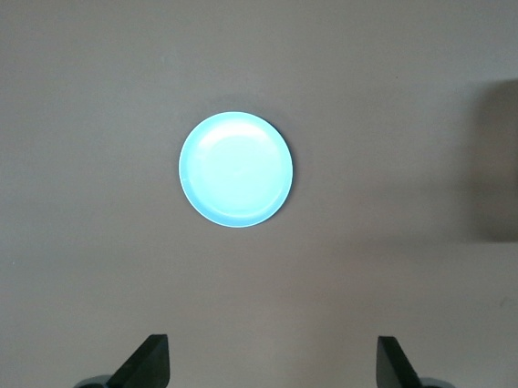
(1) Tell me the sideways offset of the blue plate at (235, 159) relative to the end effector. Answer in metres.
Solution: Roughly 0.086 m left.
(2) Would you say the end effector should go up or down, in its camera view, to point directly at the blue plate?
Solution: Move up in the image.
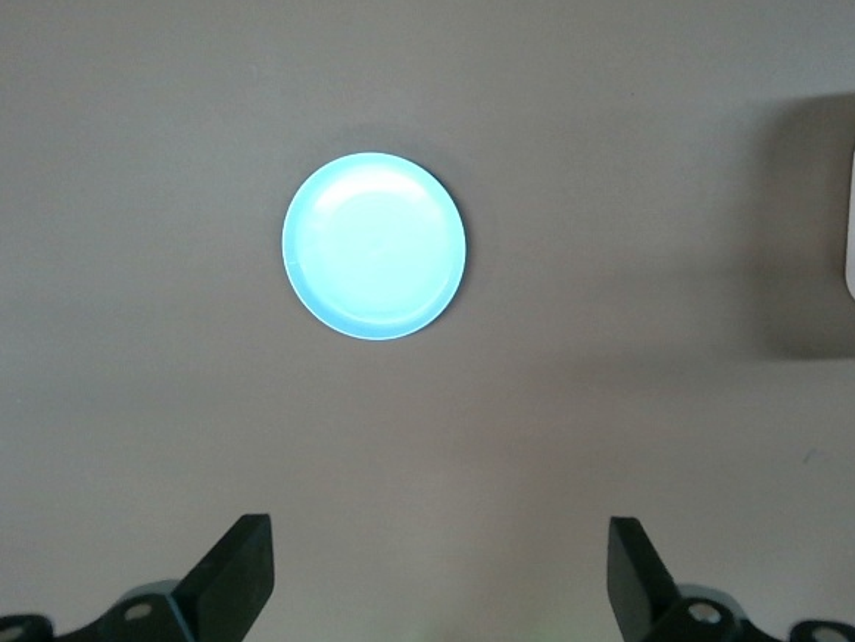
(3) Tell me the sideways offset of the blue plate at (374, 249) relative to the end effector. Answer in metres.
Solution: Roughly 0.093 m left.
(4) Would you say the end effector should go up or down, in its camera view, to point directly at the blue plate?
Solution: Move up in the image.
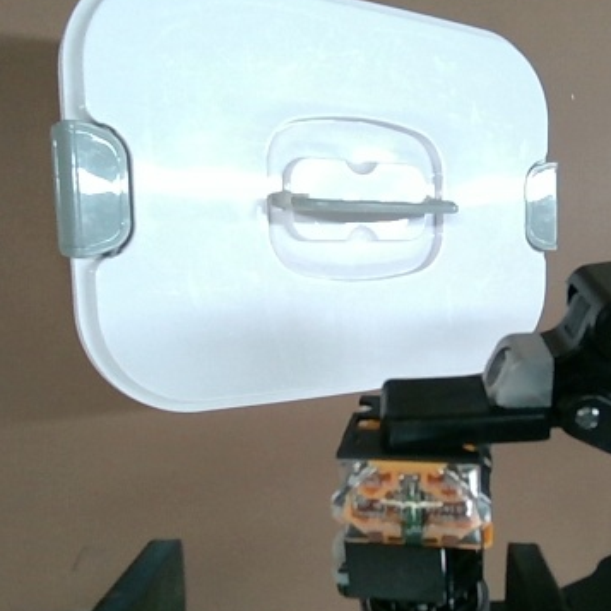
(5) Tell me the sideways offset of the small component at (389, 502) relative to the end effector. Answer in metres.
Solution: Roughly 0.011 m right.
(6) Would you say the end effector should go up or down, in its camera view, to point directly at the small component at (389, 502)?
Solution: Move up in the image.
